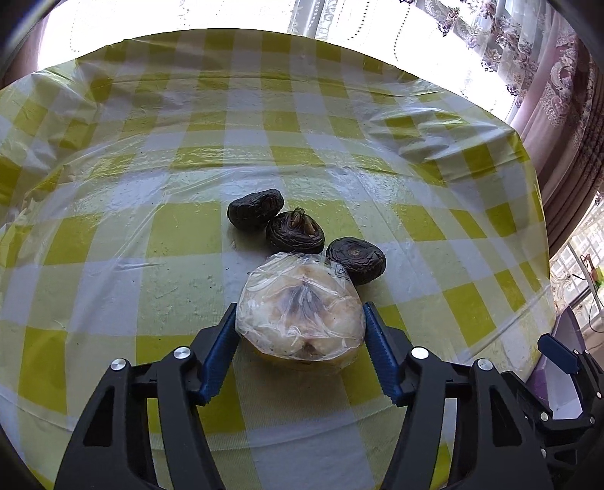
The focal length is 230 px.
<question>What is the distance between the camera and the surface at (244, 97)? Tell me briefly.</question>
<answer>The camera depth at the surface at (244, 97) is 32.1 centimeters.</answer>
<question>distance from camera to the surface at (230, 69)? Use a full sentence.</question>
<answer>The distance from the camera to the surface at (230, 69) is 31.8 centimeters.</answer>
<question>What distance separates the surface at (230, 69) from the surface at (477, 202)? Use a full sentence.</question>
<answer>From the surface at (230, 69) to the surface at (477, 202) it is 49.9 centimeters.</answer>
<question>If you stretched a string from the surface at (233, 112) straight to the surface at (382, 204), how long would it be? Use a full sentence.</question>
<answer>The surface at (233, 112) and the surface at (382, 204) are 26.7 centimeters apart.</answer>
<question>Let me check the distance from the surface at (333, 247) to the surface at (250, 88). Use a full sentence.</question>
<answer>The real-world distance between the surface at (333, 247) and the surface at (250, 88) is approximately 35.0 centimeters.</answer>
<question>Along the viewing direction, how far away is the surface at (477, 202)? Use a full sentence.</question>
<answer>Seen from the camera, the surface at (477, 202) lies at a depth of 31.0 centimeters.</answer>
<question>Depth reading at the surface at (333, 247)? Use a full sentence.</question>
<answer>The surface at (333, 247) appears at a camera distance of 15.5 centimeters.</answer>
